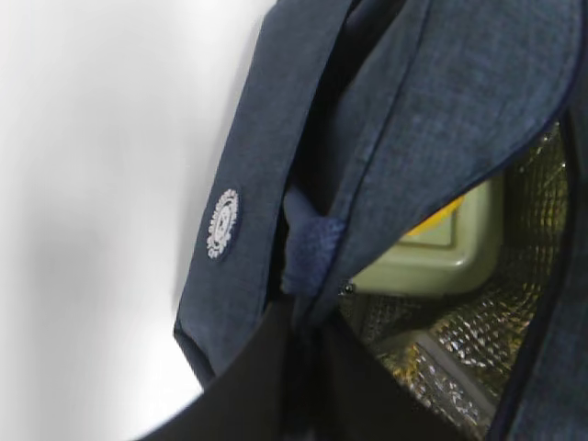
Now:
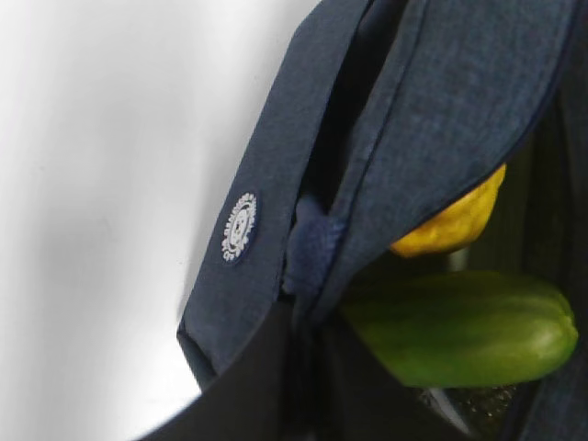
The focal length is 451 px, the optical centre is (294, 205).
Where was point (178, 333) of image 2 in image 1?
[175, 331]
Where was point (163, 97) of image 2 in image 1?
[137, 106]
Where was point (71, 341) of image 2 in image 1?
[72, 349]
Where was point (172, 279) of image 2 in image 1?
[164, 280]
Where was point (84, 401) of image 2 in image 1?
[91, 405]
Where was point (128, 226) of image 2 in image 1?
[116, 233]
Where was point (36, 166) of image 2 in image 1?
[21, 185]
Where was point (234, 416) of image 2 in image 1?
on the gripper
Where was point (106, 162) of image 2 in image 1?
[88, 173]
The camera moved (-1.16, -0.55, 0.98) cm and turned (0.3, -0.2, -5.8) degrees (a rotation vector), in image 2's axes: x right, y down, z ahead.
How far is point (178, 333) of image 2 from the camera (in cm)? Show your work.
Same point in image 1: (175, 331)
Lens distortion: small
Without the rotation = (175, 331) rotated by (-0.3, 0.2, 5.8) degrees = (164, 321)
Disparity in x = 164 − 178 = -14 px
Pixels from centre = 164 − 294 = -130 px
Depth = (focal length × move right − pixels from centre × move ahead) / disparity = (451 × (-1.16) − (-130) × 0.98) / (-14) = (-523.16 − (-127.4)) / (-14) = -395.76 / (-14) = 28.3 cm
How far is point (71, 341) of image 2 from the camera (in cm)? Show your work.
Same point in image 1: (72, 349)
Lens distortion: small
Without the rotation = (72, 349) rotated by (-0.3, 0.2, 5.8) degrees = (60, 328)
Disparity in y = 328 − 341 = -13 px
Pixels from centre = 328 − 205 = 123 px
Depth = (focal length × move down − pixels from centre × move ahead) / disparity = (451 × (-0.55) − 123 × 0.98) / (-13) = (-248.05 − 120.54) / (-13) = -368.59 / (-13) = 28.4 cm
